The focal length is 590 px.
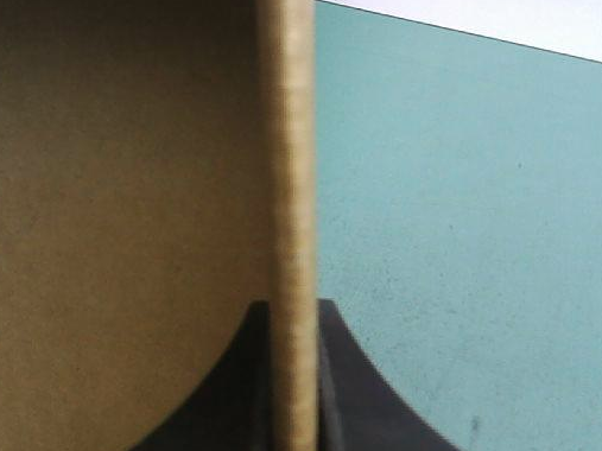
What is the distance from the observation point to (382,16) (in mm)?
588

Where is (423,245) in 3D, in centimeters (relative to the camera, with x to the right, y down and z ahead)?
(9.7, 1.5, 47.2)

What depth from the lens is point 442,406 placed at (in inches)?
16.42

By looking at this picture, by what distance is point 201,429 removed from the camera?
0.248ft

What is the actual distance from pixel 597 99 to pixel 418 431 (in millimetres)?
553

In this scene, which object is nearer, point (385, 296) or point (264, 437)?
point (264, 437)

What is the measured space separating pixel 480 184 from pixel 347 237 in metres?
0.125

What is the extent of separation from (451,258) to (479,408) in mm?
112

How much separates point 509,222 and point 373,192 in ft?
0.366

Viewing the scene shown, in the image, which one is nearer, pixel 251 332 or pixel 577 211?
pixel 251 332

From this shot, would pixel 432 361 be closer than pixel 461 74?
Yes

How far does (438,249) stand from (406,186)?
61mm

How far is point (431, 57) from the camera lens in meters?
0.563

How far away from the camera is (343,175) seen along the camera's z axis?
0.499 m

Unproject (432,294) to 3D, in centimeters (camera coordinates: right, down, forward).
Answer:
(10.0, 5.2, 45.3)

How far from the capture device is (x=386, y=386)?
8.9 centimetres

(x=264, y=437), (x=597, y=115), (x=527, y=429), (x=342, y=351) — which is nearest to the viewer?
(x=264, y=437)

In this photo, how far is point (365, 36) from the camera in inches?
22.58

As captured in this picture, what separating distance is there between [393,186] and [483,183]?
0.076 m

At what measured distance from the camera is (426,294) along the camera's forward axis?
45.3 cm

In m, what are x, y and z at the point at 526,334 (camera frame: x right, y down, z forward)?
(0.164, 0.079, 0.442)

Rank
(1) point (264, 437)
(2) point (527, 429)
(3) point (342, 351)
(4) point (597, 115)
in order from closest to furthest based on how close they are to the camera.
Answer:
(1) point (264, 437) → (3) point (342, 351) → (2) point (527, 429) → (4) point (597, 115)

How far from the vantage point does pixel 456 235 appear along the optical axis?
476 millimetres
